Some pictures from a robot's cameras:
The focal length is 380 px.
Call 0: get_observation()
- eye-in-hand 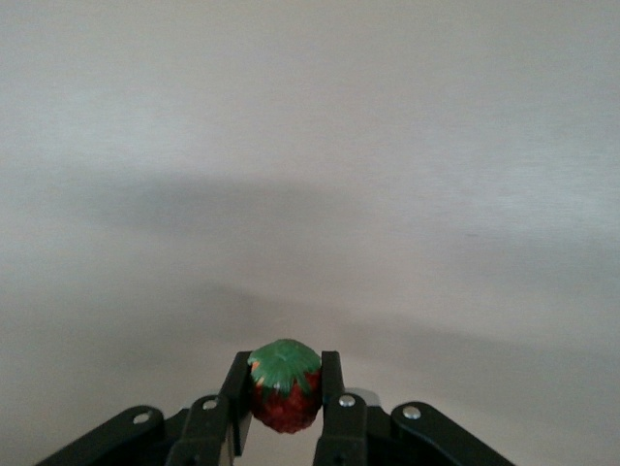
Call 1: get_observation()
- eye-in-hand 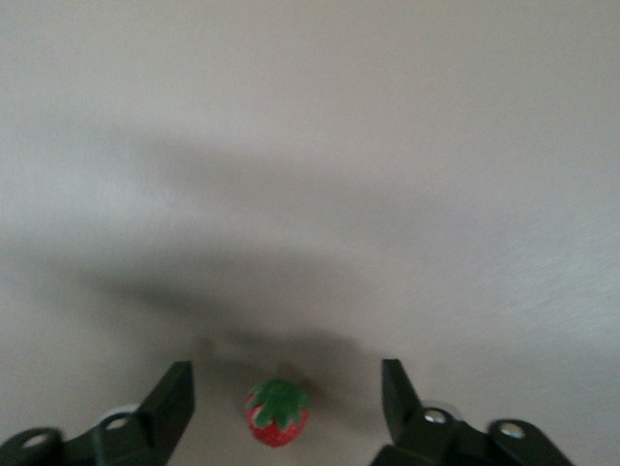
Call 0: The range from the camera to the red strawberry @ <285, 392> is 13.3 cm.
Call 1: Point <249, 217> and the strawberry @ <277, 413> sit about 10.4 cm from each other.
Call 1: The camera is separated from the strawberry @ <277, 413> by 17.6 cm.
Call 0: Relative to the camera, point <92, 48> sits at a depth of 23.1 cm.
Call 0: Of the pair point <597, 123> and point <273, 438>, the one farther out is point <273, 438>.
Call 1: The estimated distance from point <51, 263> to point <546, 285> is 28.5 cm.
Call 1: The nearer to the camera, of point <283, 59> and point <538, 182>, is point <538, 182>.
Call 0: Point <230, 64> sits 22.1 cm from the camera.
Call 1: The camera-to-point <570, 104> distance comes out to 18.9 cm.
